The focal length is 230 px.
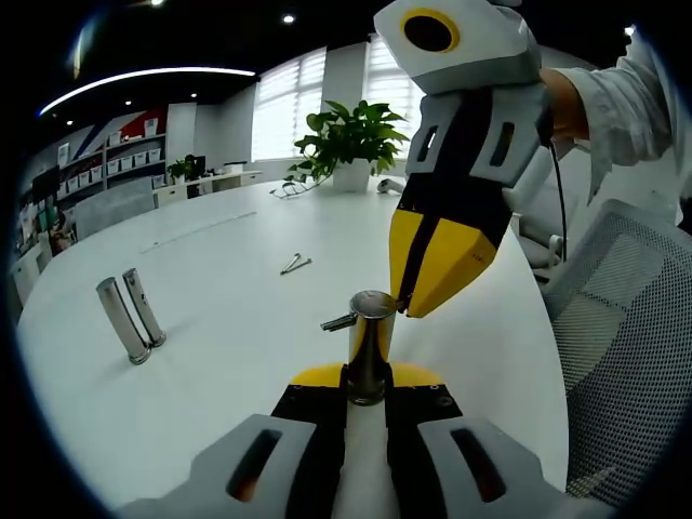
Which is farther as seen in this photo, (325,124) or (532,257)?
(532,257)

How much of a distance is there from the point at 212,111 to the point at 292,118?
2.843 meters

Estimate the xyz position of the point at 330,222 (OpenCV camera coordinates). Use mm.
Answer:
(-61, -78, 429)

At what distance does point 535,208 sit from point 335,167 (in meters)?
1.586

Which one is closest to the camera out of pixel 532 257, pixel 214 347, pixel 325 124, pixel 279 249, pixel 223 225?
pixel 214 347

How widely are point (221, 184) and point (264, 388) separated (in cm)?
370.3

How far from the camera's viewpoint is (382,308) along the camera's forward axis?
88 mm

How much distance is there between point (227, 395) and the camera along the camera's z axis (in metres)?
0.101

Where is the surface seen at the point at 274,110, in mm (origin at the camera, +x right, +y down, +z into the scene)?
(-1469, -2545, 2984)

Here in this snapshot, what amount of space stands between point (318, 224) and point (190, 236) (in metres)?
0.254

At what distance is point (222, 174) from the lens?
283.6cm

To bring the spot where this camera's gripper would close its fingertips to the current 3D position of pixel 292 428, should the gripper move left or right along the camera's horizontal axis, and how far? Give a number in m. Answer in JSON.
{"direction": "left", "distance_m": 0.025}

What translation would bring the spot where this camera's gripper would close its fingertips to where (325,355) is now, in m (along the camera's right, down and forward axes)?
(-0.028, 0.003, 0.027)

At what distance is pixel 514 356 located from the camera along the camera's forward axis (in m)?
0.138

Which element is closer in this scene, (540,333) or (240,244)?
(540,333)

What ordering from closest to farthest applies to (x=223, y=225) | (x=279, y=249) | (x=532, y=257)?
(x=279, y=249)
(x=223, y=225)
(x=532, y=257)

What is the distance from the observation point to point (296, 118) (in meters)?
2.826

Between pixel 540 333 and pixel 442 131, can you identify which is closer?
pixel 442 131

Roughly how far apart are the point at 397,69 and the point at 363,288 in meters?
2.817

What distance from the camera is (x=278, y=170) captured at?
323.8cm

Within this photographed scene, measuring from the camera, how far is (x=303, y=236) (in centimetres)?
35.2

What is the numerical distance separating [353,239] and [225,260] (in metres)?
0.190

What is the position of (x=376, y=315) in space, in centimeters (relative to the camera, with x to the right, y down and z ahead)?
(0.6, 2.0, 8.5)

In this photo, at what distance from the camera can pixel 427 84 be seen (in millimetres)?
101

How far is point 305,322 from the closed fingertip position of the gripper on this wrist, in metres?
0.074

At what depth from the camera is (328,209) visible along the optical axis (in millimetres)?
532

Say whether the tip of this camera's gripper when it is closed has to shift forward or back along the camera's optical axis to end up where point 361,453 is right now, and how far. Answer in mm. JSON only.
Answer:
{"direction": "back", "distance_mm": 34}
